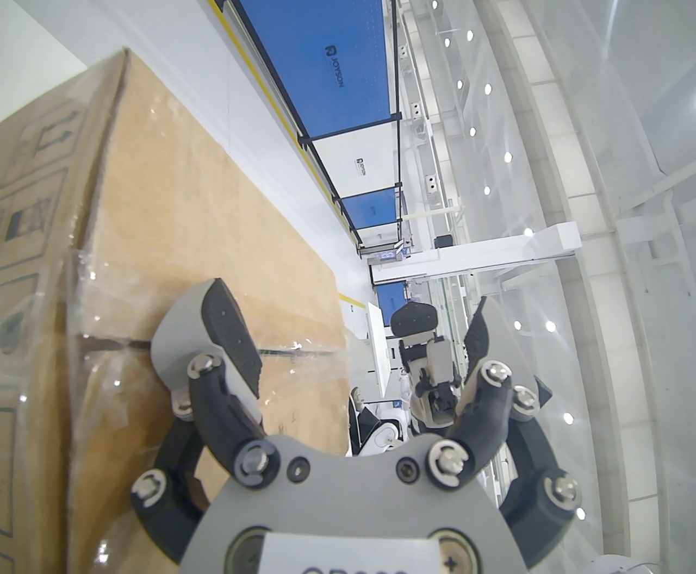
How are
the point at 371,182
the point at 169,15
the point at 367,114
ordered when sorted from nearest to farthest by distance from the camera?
the point at 169,15 < the point at 367,114 < the point at 371,182

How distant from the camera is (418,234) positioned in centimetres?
935.4

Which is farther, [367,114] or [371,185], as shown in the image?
[371,185]

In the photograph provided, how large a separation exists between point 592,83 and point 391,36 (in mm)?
8303

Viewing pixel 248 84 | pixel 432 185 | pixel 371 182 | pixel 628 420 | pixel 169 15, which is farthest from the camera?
pixel 432 185

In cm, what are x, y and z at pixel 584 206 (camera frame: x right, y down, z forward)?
(645.0, -227.1, 693.7)

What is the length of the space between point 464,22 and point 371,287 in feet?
31.287

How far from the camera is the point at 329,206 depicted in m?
4.124

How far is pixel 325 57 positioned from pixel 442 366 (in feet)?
8.875

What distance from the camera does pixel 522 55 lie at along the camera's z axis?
7259mm

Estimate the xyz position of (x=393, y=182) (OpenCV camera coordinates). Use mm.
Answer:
(610, -1658, 4071)

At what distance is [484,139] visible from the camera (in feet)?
29.704

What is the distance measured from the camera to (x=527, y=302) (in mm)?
9217

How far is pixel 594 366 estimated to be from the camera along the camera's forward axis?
23.219ft

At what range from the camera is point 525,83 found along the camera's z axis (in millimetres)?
7354

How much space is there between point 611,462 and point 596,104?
32.878 ft

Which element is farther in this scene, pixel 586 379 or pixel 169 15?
pixel 586 379

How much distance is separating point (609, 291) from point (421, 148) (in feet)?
23.524

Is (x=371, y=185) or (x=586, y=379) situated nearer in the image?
(x=371, y=185)

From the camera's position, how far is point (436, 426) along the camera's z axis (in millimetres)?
283

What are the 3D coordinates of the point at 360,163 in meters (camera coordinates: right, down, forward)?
(0.084, -1.694, 3.525)

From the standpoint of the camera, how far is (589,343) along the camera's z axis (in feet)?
23.551

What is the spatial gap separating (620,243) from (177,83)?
977.5 cm
